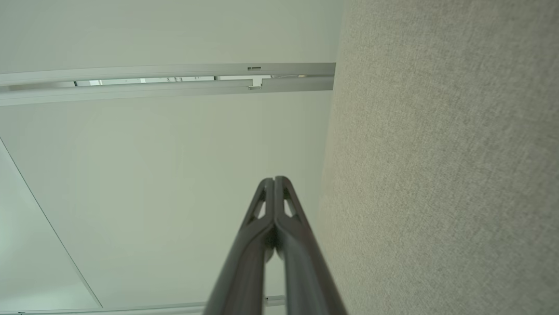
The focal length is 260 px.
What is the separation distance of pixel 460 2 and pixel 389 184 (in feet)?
0.46

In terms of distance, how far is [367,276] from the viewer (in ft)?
0.93

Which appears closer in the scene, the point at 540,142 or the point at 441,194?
the point at 540,142

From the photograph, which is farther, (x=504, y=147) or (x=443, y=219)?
(x=443, y=219)

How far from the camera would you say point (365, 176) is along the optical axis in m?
0.28

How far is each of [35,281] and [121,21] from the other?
1081 millimetres

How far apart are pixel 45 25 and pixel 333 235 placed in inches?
31.39

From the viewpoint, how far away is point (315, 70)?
705mm

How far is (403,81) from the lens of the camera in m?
0.21

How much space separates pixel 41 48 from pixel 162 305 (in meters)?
1.08

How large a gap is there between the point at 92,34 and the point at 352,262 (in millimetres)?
749

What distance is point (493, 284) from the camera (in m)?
0.14

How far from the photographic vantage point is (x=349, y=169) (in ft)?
1.06

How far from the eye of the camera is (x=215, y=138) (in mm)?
754

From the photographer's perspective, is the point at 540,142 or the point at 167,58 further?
the point at 167,58

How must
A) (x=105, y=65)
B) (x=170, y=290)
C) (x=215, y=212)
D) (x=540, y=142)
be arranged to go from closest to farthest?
1. (x=540, y=142)
2. (x=105, y=65)
3. (x=215, y=212)
4. (x=170, y=290)

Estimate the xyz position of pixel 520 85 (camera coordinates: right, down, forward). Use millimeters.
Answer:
(113, -34, 122)

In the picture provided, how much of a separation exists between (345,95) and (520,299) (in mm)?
267

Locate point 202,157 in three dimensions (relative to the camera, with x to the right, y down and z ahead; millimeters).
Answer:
(-237, 1, 777)

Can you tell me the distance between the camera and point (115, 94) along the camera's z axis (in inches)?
25.63

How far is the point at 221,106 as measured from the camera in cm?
71.4

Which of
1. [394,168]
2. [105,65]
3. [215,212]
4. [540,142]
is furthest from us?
[215,212]

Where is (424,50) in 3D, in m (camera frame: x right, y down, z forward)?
(0.102, -0.075, 0.183)
